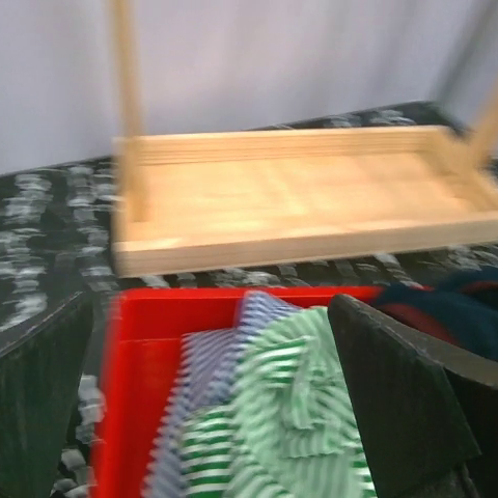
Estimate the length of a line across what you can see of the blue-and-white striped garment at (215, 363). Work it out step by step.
Actual size ≈ 19.4 cm
Opposite edges: (149, 471), (261, 291)
Apparent size = √((261 - 149)² + (471 - 291)²) = 212 px
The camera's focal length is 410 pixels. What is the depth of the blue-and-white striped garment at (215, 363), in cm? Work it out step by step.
Depth = focal length · actual size / apparent size = 410 · 19.4 / 212 = 37.5 cm
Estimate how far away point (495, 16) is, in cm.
74.8
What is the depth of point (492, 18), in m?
0.751
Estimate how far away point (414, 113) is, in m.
0.844
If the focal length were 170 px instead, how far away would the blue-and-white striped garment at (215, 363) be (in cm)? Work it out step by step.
Depth = focal length · actual size / apparent size = 170 · 19.4 / 212 = 15.6 cm
